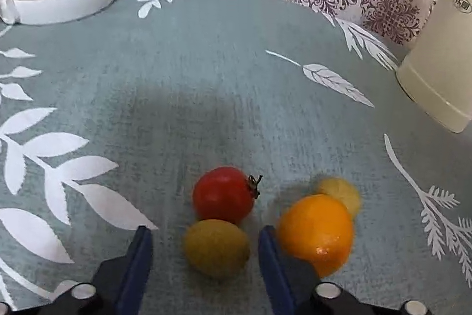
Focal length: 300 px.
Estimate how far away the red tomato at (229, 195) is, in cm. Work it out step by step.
Actual size: about 2.9 cm
Edge pixels: (193, 190), (255, 199)
Size in pixels = sqrt((255 - 193)^2 + (199 - 190)^2) = 63 px
Distance from the camera = focal length * actual size / size in pixels = 300 * 2.9 / 63 = 13.8 cm
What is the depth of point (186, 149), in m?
0.17
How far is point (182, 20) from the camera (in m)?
0.28
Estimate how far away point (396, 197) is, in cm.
18.0
